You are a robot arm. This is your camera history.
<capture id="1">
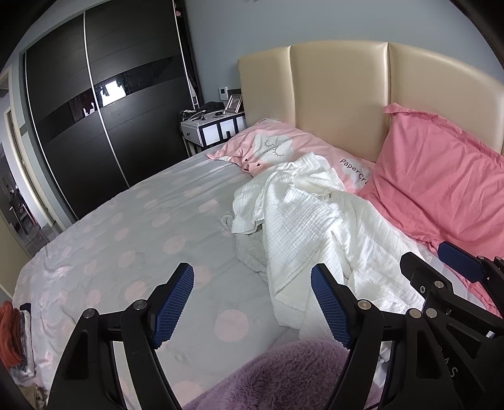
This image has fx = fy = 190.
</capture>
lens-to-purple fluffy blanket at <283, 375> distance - 5.3 inches.
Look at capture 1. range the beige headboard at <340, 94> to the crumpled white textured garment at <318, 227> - 20.6 inches.
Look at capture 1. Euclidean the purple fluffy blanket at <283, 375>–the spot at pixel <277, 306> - 8.4 inches.
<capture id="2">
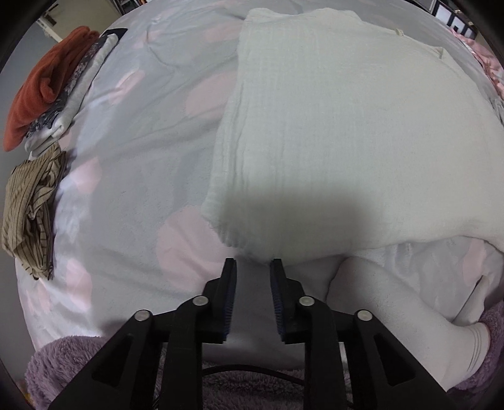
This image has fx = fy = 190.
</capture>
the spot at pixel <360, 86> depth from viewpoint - 5.2 inches.
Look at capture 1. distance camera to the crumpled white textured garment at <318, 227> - 13.0 inches.
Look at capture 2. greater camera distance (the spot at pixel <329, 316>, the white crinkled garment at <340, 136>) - The white crinkled garment at <340, 136>.
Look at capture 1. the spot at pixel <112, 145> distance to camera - 52.8 inches.
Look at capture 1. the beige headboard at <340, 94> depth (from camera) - 21.1 inches.
